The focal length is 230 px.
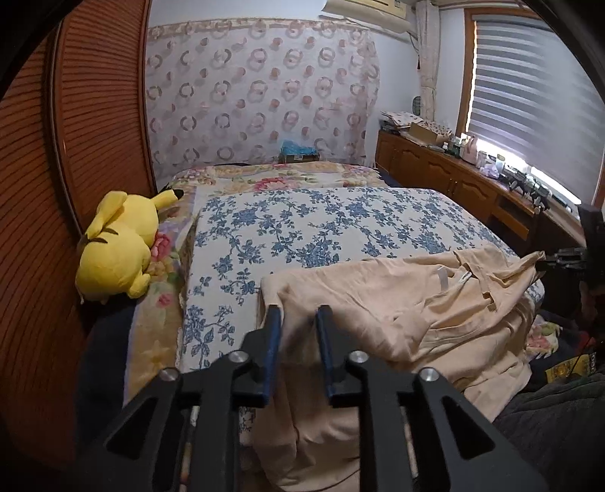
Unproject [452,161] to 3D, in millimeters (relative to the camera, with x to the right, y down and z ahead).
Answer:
(1153, -679, 1382)

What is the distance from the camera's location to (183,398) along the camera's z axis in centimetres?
6.0

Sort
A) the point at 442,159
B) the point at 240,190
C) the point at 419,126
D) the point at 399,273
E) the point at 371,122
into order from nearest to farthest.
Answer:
the point at 399,273 → the point at 240,190 → the point at 442,159 → the point at 419,126 → the point at 371,122

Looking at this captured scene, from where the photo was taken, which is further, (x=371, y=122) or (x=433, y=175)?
(x=371, y=122)

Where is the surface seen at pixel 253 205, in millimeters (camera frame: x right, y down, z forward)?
(-96, -93, 459)

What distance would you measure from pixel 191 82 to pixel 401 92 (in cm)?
210.8

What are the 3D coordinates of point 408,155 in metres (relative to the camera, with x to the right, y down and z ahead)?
(0.985, -0.872, 1.821)

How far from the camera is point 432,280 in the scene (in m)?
0.289

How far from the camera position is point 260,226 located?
1.305 feet

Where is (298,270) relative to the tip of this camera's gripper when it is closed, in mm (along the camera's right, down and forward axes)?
(-2, -12, 143)

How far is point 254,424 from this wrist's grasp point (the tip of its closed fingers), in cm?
11.3

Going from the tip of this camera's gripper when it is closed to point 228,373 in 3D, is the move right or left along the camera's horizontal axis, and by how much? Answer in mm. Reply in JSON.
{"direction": "left", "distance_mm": 24}

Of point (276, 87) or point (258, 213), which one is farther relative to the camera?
point (276, 87)

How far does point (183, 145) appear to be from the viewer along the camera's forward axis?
1.788 metres

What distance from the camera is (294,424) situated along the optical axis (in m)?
0.151

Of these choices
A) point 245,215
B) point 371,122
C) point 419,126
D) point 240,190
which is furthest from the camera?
point 371,122

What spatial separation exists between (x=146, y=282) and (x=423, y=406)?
66.4cm

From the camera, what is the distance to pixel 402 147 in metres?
1.881

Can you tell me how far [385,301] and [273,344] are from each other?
202 mm

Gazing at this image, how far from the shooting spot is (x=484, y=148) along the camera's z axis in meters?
1.332

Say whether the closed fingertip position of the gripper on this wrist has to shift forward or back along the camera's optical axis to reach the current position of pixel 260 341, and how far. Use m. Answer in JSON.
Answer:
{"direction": "back", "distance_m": 0.042}

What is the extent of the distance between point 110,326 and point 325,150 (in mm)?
2229

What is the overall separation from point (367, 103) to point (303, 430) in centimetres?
249.9

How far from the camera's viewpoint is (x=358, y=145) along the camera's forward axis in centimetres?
217.5

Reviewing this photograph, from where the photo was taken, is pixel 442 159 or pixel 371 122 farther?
pixel 371 122

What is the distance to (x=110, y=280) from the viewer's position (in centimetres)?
43.4

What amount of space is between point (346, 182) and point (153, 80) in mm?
1913
